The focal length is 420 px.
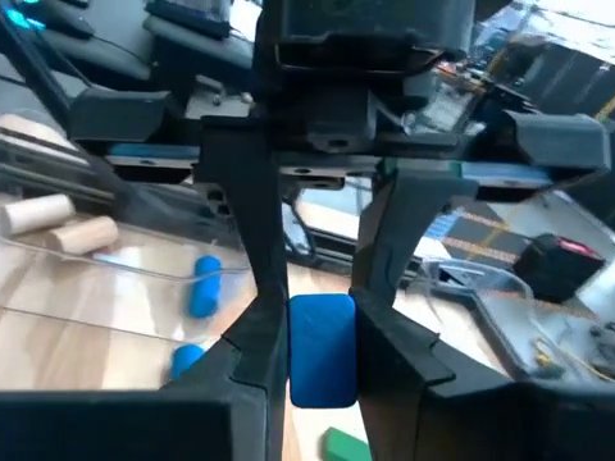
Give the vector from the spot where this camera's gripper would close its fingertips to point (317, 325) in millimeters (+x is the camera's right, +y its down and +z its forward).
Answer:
(-1, 2, -17)

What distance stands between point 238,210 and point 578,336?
3.202 m

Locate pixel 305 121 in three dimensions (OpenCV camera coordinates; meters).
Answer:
(-0.001, -0.038, 0.143)

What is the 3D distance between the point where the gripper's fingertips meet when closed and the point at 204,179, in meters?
0.059

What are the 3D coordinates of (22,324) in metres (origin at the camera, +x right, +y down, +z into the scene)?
(-0.232, 0.077, 0.320)

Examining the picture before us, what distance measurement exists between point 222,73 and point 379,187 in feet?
2.241

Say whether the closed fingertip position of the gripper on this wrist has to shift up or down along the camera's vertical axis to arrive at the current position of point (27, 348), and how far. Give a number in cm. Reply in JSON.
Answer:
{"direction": "down", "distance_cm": 7.4}

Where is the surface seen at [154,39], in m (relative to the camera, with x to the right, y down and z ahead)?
(-0.271, -0.338, 0.713)

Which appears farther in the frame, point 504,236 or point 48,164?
point 504,236

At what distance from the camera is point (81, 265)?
394 millimetres

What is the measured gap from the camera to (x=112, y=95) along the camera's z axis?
135 millimetres

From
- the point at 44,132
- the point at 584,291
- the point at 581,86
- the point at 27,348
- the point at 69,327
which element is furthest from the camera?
the point at 581,86

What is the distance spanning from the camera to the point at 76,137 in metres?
0.130

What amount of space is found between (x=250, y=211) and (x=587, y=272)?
10.975 feet

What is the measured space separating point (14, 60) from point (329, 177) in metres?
0.357

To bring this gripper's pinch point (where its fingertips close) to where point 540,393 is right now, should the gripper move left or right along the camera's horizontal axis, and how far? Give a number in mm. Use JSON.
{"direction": "right", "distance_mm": 19}

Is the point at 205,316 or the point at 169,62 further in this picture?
the point at 169,62

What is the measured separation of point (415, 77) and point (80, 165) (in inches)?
17.15

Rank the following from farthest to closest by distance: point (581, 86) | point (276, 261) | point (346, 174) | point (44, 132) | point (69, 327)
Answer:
point (581, 86), point (44, 132), point (69, 327), point (346, 174), point (276, 261)

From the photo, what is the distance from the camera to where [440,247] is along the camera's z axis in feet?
2.526

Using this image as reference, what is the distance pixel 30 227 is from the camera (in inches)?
14.94

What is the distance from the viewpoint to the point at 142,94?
0.450 feet

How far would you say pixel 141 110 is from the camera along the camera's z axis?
135 mm

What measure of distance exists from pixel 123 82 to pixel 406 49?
0.715m

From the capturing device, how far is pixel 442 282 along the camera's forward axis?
0.649m

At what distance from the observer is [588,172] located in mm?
147

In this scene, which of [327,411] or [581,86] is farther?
[581,86]
